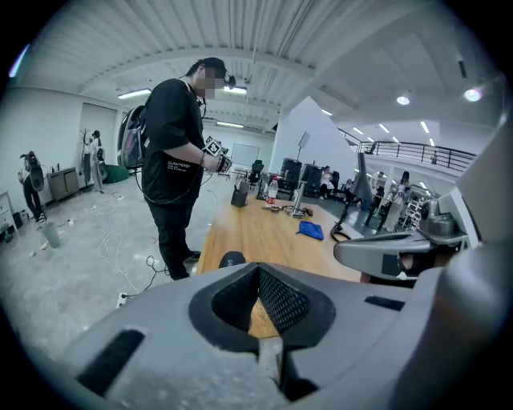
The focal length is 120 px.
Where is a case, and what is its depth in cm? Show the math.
Location: (232, 259)
Endpoints: (220, 260), (243, 255)
Size in the image = √((243 - 220)² + (260 - 255)²) = 24 px
Actual size ≈ 6.7 cm
Distance = focal length × actual size / size in the image = 120 × 6.7 / 24 = 33.5 cm
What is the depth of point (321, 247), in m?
0.531
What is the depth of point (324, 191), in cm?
395.2
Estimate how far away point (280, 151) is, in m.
3.253
